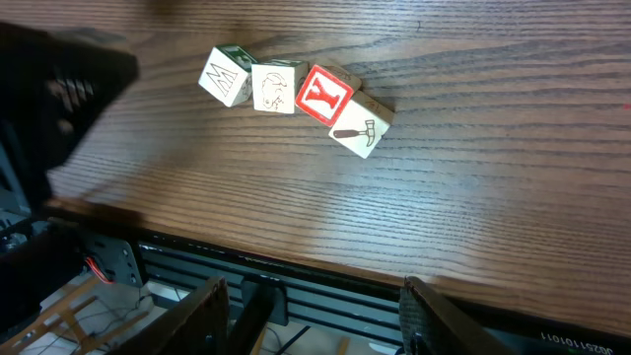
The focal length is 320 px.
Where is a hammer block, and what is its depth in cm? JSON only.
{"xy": [365, 121], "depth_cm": 20.2}
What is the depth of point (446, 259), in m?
0.261
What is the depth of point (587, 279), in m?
0.232
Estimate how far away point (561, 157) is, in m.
0.203
